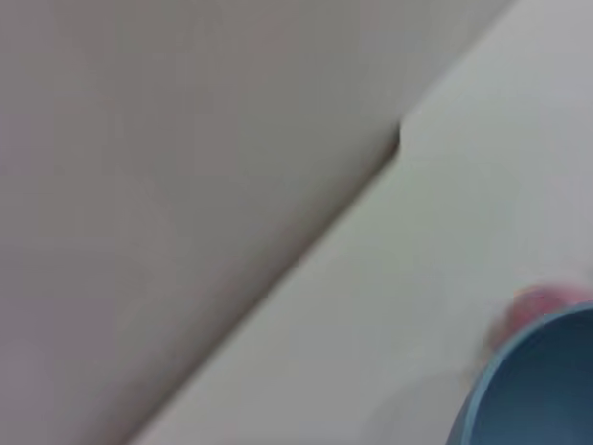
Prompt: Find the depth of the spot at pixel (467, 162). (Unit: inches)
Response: 18.5

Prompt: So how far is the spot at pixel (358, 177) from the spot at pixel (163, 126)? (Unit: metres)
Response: 0.220

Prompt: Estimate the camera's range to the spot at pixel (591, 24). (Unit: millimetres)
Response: 561

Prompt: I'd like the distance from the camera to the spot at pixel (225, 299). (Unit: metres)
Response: 0.415

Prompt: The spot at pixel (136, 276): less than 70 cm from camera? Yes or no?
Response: Yes.

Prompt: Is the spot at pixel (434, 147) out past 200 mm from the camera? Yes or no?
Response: Yes.

